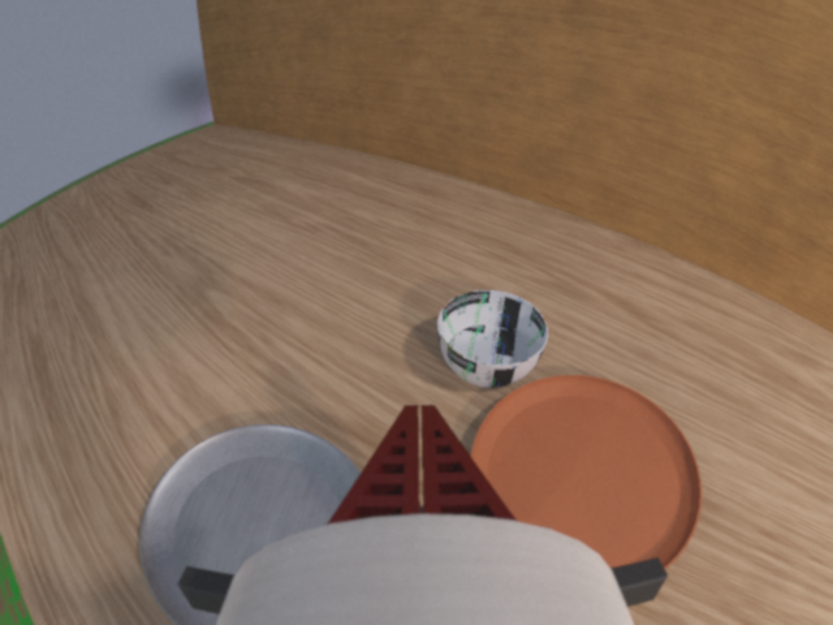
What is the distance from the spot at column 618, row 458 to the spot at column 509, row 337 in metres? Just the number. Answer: 0.169
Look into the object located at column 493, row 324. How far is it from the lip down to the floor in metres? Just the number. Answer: 0.039
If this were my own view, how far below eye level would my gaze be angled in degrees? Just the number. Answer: 41
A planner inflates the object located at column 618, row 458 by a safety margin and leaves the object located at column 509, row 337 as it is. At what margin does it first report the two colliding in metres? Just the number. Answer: 0.009
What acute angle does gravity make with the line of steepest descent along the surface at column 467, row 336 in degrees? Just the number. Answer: 89
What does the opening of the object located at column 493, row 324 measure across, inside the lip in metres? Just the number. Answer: 0.102
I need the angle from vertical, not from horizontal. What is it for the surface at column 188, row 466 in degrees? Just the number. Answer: 61
